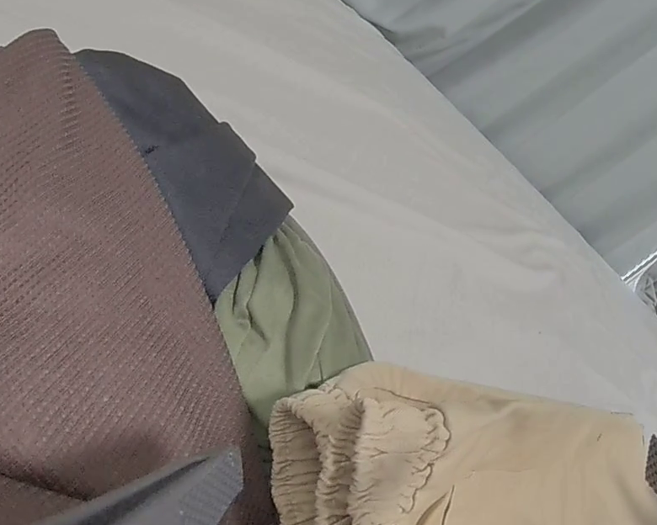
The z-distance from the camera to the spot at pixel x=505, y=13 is 35 in.
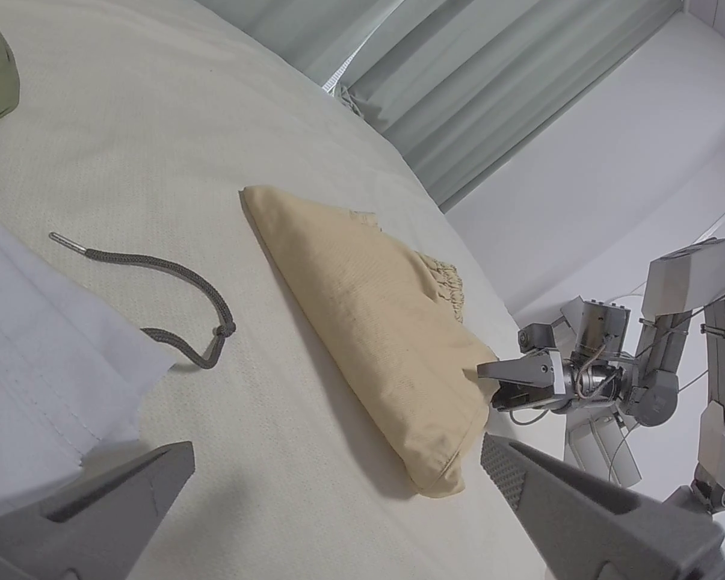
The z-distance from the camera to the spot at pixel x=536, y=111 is 67 in.
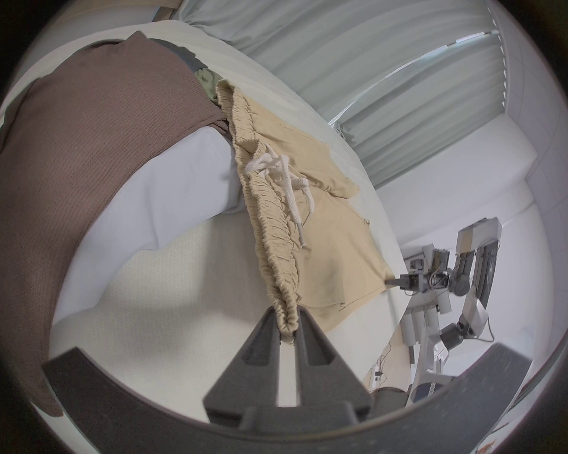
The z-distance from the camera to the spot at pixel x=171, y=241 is 4 in.
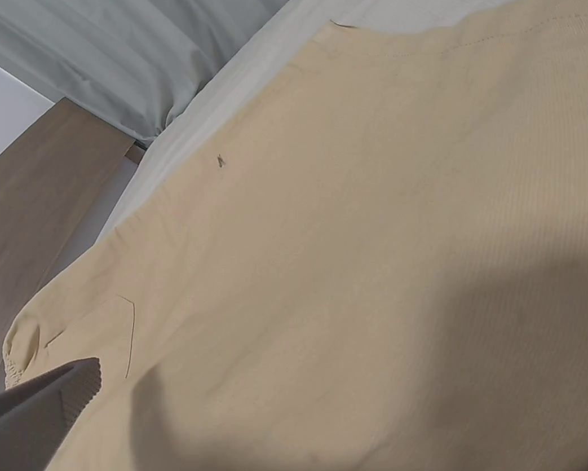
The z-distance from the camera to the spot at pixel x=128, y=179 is 42 in.
